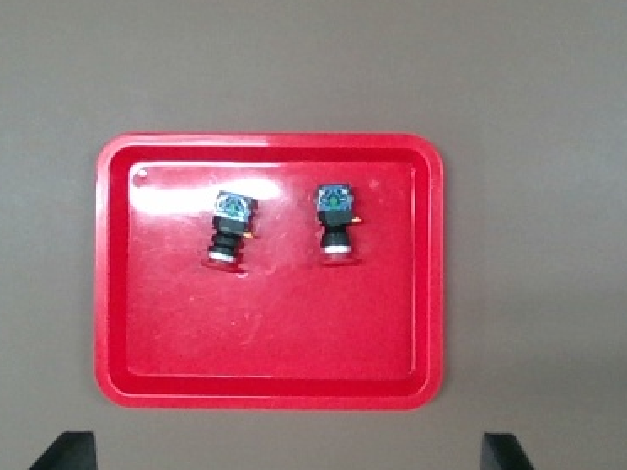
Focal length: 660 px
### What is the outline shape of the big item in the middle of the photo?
It is a rectangle with rounded corners.

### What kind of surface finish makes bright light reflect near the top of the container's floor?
Smooth and glossy

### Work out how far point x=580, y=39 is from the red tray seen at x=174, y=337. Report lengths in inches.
Around 20.0in.

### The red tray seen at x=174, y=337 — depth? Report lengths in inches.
Looks like 26.0in.

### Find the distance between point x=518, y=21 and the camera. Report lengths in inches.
I'd estimate 25.7in.

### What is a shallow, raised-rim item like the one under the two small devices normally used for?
It is normally used for holding or carrying things.

